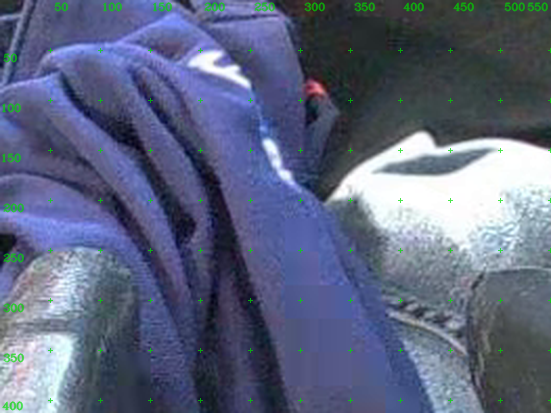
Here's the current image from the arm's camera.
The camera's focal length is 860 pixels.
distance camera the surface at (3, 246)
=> 0.166 m
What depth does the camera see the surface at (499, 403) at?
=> 0.094 m
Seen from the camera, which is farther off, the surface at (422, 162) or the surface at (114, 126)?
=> the surface at (422, 162)
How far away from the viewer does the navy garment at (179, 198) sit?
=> 0.162 m
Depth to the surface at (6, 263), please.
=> 0.161 m
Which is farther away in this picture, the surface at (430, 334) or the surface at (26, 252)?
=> the surface at (430, 334)
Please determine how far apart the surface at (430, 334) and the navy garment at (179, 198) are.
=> 0.125 m
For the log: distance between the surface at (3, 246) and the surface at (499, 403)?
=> 0.106 m
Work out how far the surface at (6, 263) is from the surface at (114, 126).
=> 0.035 m
